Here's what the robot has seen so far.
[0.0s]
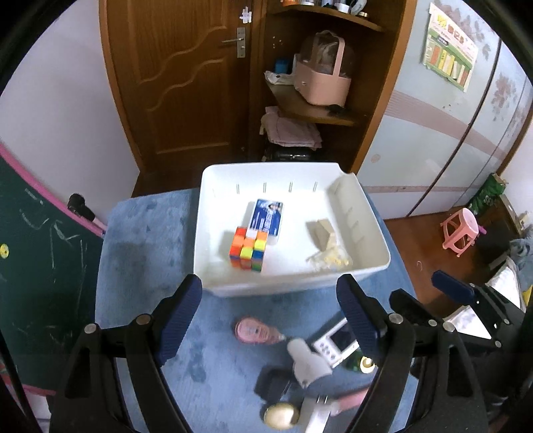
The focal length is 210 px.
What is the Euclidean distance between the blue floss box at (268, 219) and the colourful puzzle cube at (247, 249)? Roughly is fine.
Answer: approx. 8 cm
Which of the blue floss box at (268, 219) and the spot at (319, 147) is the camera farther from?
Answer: the spot at (319, 147)
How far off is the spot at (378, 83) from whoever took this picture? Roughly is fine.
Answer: approx. 48 cm
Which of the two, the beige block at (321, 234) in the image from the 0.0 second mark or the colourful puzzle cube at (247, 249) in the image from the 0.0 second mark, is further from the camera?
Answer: the beige block
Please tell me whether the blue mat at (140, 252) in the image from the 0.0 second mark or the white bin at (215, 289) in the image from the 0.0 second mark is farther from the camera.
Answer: the blue mat
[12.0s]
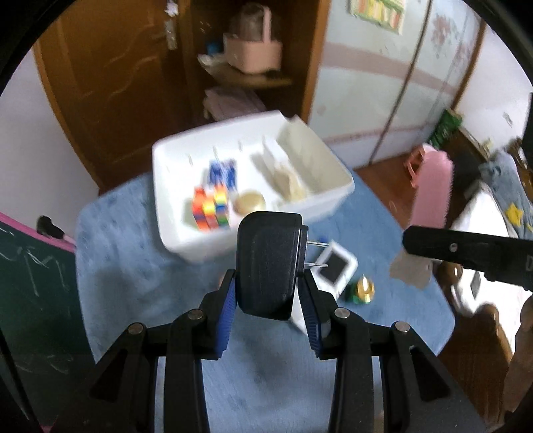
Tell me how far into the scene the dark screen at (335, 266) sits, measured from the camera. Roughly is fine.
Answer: approx. 30 cm
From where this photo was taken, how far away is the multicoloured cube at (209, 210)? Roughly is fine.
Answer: approx. 30 cm
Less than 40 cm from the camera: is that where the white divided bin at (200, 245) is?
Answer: yes
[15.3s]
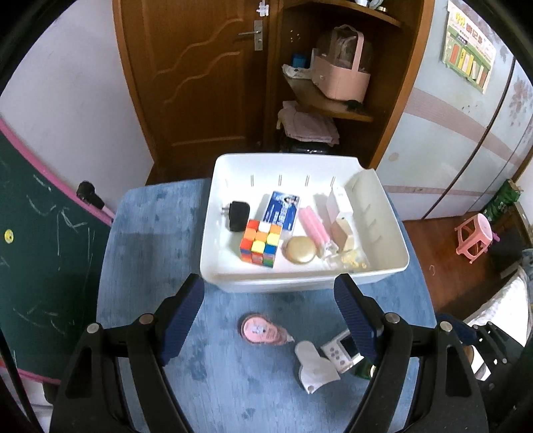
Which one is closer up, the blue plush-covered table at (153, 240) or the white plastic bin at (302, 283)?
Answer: the white plastic bin
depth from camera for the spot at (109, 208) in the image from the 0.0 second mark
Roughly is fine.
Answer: approx. 88 cm
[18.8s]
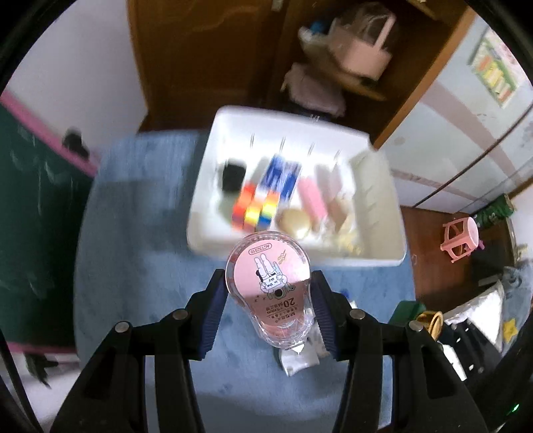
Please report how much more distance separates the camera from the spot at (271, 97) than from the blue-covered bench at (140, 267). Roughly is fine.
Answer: approx. 83 cm
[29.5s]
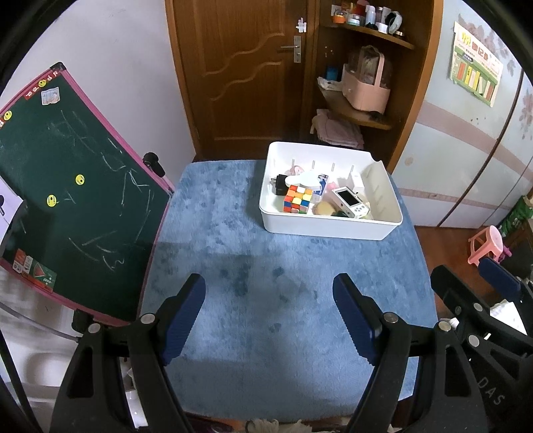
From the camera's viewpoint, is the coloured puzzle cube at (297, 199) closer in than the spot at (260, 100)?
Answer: yes
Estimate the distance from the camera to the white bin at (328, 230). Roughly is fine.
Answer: approx. 41 cm
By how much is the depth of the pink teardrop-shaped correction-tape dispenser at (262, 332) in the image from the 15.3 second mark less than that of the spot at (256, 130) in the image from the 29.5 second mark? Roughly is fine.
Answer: 112 cm
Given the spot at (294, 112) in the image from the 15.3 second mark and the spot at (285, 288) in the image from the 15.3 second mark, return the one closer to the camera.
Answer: the spot at (285, 288) in the image from the 15.3 second mark
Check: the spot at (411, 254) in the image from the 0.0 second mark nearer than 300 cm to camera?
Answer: yes
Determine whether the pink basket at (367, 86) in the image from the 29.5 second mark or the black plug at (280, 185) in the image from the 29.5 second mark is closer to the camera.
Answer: the black plug
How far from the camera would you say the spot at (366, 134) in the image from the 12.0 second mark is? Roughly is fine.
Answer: approx. 108 cm
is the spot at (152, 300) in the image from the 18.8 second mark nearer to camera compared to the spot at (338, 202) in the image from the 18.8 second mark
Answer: yes
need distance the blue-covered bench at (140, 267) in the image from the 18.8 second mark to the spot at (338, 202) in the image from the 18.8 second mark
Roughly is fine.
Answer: approx. 33 cm
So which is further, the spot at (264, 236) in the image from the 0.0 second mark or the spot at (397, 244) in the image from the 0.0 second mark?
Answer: the spot at (397, 244) in the image from the 0.0 second mark
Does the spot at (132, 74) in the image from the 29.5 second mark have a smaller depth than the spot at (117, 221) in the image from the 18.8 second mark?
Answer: no
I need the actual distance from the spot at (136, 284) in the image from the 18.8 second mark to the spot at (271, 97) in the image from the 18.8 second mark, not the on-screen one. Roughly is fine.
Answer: approx. 123 cm
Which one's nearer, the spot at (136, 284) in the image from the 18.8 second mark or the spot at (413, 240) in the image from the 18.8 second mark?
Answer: the spot at (136, 284) in the image from the 18.8 second mark
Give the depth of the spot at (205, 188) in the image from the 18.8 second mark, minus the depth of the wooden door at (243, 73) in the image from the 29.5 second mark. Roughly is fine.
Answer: -74 cm
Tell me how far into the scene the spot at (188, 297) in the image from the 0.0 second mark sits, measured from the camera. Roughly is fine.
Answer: approx. 9 cm
